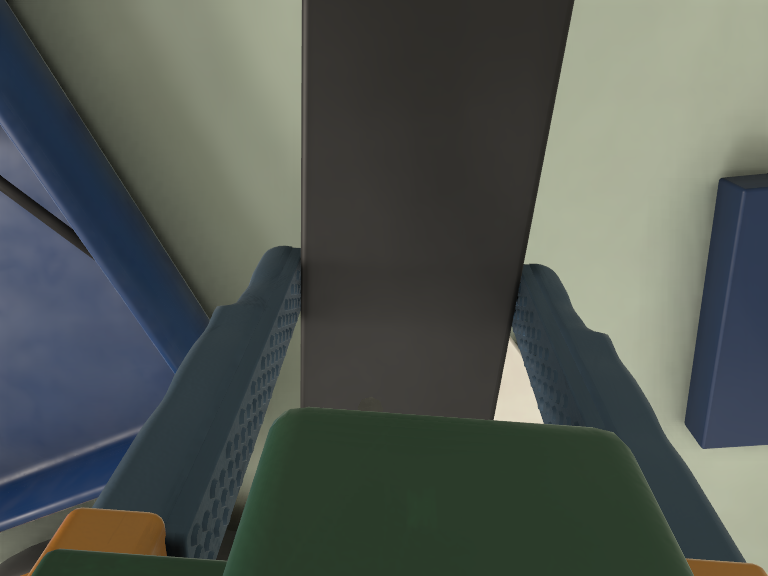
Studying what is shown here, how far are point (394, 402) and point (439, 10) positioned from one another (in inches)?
4.22

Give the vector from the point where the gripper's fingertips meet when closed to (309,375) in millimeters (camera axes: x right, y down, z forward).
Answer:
(-29, 28, 2)

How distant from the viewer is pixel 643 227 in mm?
352

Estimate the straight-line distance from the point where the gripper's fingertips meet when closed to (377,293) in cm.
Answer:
1.4

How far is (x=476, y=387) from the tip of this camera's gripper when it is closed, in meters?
0.04

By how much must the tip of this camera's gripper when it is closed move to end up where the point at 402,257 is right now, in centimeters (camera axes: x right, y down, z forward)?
(-0.2, -0.6, -1.5)

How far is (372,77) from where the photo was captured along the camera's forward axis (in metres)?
0.13

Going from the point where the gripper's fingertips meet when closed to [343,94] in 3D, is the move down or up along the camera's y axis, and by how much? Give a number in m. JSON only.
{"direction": "up", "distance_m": 0.043}

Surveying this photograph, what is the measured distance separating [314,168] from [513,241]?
5.4 cm

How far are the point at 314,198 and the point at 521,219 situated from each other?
0.05 m

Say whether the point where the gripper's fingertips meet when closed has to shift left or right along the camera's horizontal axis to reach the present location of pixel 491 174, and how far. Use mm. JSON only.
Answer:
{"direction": "right", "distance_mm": 19}

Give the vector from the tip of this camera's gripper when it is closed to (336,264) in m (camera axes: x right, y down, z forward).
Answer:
(-0.020, -0.004, -0.014)

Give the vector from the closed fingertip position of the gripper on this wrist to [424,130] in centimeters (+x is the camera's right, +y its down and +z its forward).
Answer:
(0.3, -3.6, -3.0)

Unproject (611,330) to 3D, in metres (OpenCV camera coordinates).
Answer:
(0.151, 0.028, 0.383)

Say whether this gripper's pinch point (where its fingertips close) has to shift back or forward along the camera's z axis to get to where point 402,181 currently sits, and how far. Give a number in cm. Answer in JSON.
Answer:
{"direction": "back", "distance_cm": 2.5}

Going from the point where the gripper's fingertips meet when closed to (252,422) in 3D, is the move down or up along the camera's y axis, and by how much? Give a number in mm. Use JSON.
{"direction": "down", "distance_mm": 27}

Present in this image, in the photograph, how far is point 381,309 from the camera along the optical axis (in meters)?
0.16

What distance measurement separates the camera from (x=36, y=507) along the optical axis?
0.38 meters

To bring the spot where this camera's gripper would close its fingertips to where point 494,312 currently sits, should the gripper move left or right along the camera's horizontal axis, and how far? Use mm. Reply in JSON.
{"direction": "right", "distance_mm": 23}

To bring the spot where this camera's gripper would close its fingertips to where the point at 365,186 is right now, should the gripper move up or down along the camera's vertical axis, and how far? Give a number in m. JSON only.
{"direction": "up", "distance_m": 0.023}
